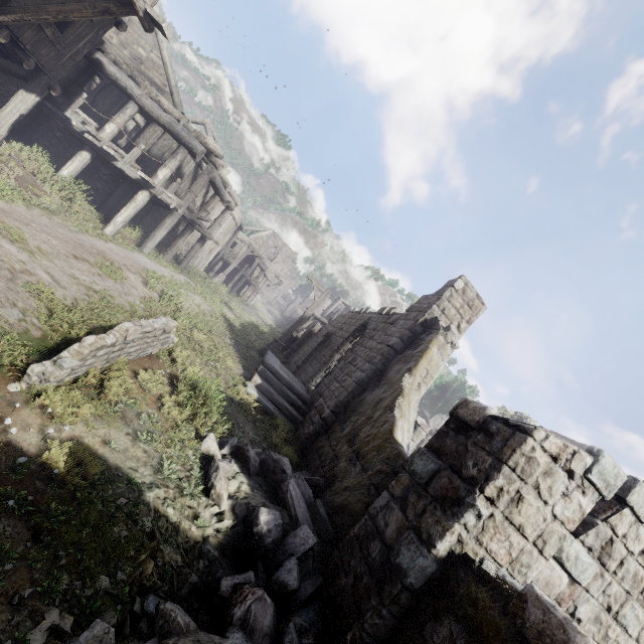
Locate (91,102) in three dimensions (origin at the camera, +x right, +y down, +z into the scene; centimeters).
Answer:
(-986, -939, 1375)

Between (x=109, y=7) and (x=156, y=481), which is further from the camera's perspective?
(x=109, y=7)

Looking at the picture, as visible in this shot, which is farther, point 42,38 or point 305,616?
point 42,38

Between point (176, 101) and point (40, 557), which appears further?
point (176, 101)

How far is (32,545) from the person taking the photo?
9.23 ft

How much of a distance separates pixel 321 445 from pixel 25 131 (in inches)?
687

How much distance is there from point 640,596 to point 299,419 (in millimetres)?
8149

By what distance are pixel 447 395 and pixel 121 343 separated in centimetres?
3944

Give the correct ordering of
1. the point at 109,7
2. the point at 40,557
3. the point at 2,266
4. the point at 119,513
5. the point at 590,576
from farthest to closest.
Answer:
the point at 109,7 → the point at 2,266 → the point at 590,576 → the point at 119,513 → the point at 40,557

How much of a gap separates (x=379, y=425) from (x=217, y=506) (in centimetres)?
370

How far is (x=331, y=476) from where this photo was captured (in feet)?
23.2

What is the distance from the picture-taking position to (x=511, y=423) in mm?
4023

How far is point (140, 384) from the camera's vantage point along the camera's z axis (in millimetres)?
5824

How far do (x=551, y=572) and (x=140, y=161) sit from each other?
1772 cm

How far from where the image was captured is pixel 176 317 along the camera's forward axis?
9.59 meters

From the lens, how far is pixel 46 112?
37.5 ft

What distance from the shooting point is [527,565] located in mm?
3834

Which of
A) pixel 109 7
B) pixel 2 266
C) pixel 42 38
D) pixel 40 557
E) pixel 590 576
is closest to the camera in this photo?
pixel 40 557

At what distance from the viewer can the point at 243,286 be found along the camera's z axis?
46.5 metres

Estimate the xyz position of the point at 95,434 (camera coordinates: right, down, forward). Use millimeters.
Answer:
(-2978, 1473, 4227)

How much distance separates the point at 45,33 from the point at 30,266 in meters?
7.73

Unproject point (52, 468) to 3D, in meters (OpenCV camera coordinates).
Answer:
(-2.83, 1.54, 3.39)

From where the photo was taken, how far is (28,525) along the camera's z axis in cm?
290
